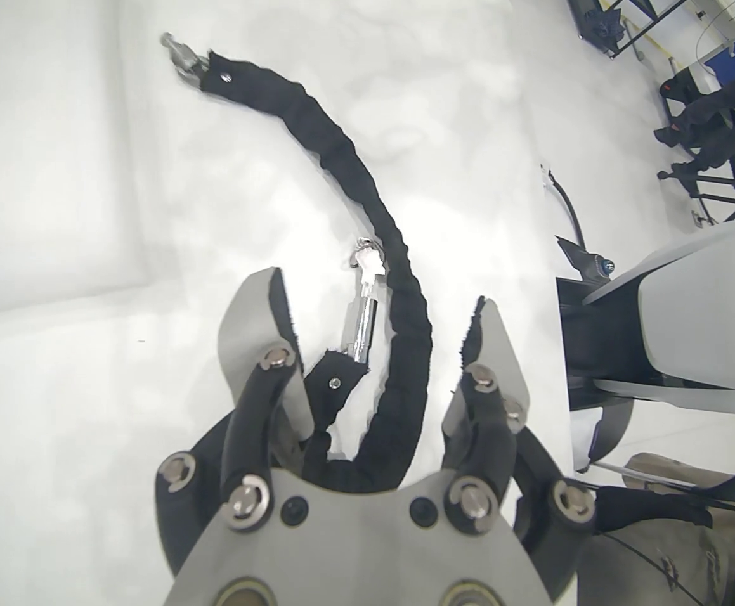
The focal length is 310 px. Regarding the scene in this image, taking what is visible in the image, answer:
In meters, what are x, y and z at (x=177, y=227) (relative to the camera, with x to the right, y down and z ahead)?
(-0.129, -0.051, 0.201)

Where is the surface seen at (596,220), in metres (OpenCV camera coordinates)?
(1.166, -0.421, 1.504)

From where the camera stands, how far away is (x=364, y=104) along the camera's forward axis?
0.282m

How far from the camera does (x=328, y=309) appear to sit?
23.1 centimetres

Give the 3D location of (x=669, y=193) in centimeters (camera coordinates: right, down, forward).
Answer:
(205.4, -74.2, 193.3)

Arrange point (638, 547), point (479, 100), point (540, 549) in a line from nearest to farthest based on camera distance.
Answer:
point (540, 549)
point (479, 100)
point (638, 547)

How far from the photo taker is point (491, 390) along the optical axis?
90 mm

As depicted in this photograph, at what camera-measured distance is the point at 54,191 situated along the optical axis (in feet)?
0.460

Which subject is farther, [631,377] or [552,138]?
[552,138]

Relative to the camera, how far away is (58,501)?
0.149 meters

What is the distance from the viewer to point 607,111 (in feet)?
5.979

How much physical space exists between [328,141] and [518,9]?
237.0 centimetres

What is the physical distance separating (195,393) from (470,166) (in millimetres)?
324

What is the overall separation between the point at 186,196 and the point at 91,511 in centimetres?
20.0

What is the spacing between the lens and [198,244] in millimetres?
204

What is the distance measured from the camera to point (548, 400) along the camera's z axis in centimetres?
29.5

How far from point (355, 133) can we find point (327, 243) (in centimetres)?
11.3

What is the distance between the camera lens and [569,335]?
72.6 centimetres

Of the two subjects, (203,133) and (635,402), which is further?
(635,402)

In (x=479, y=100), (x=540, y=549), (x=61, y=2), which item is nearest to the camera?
(x=540, y=549)

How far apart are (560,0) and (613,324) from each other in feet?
8.766

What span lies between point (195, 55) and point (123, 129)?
0.328ft

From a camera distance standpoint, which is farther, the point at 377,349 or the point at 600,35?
the point at 600,35
